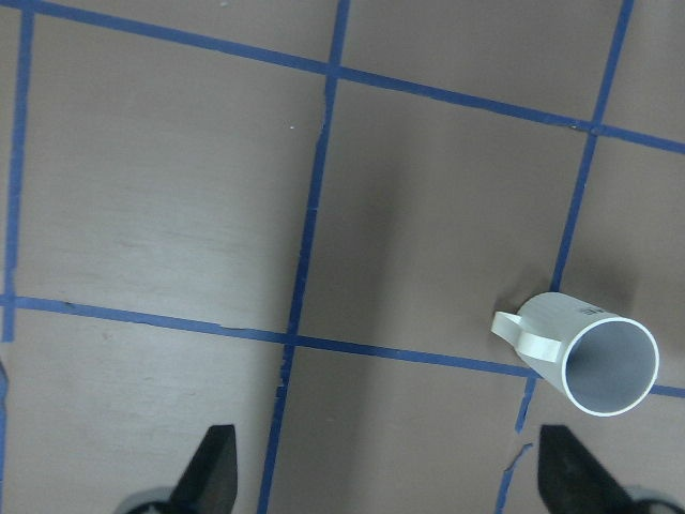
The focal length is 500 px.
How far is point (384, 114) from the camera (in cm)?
43.2
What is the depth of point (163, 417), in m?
0.455
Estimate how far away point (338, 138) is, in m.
0.431
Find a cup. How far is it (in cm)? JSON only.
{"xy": [597, 356], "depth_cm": 45.6}
